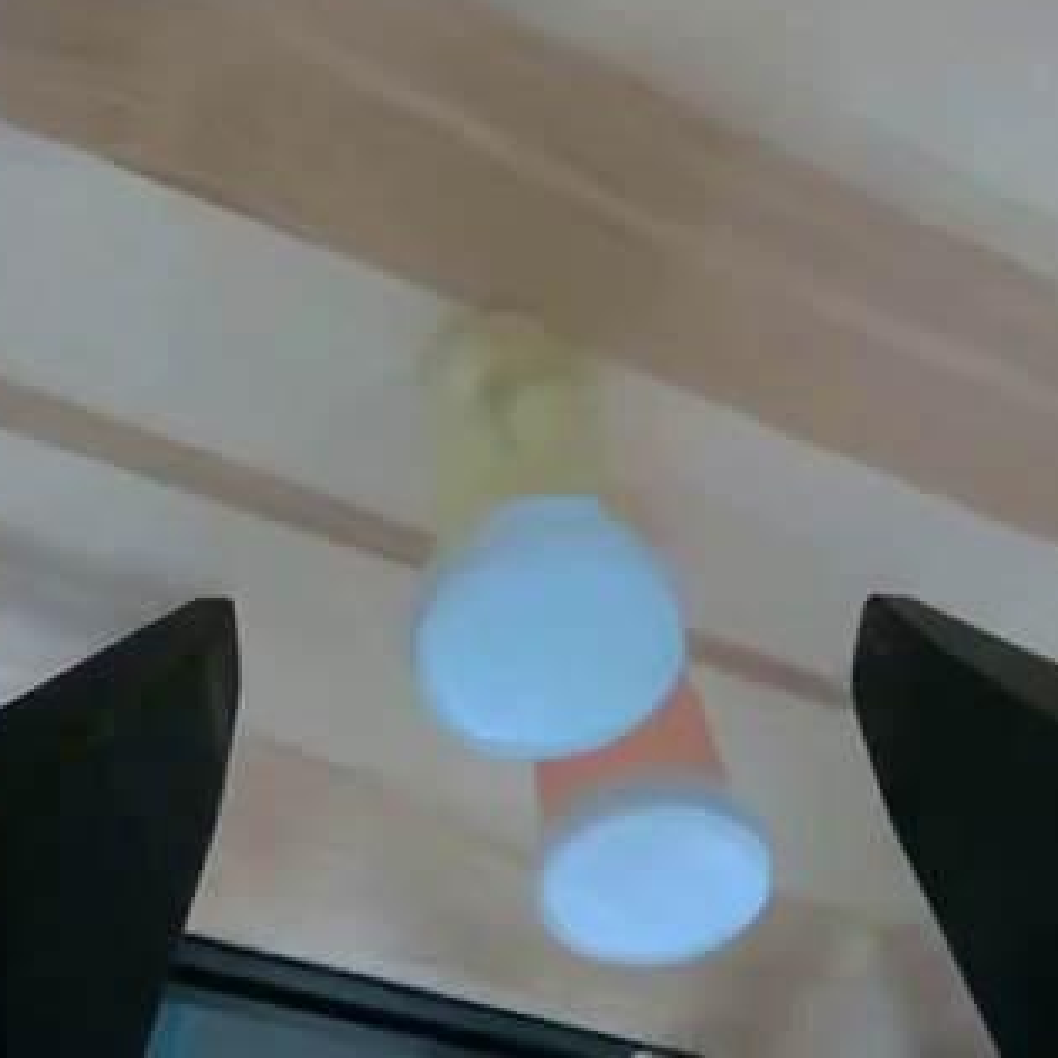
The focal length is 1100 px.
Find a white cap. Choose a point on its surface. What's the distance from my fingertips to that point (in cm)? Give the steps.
Where the fingertips would meet: pixel (550, 643), depth ≈ 10.9 cm
White cap: pixel (552, 609), depth ≈ 10.6 cm
Ahead = object depth − fingertip depth = 10.6 − 10.9 = -0.3 cm
Right of the fingertips ≈ 0.0 cm
Down from the fingertips ≈ -0.4 cm
Total distance = √(ahead² + right² + down²) = √((-0.3)² + 0.0² + (-0.4)²) = 0.5 cm
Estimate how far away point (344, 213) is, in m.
0.145
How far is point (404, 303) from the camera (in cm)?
15.1
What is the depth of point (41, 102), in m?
0.136
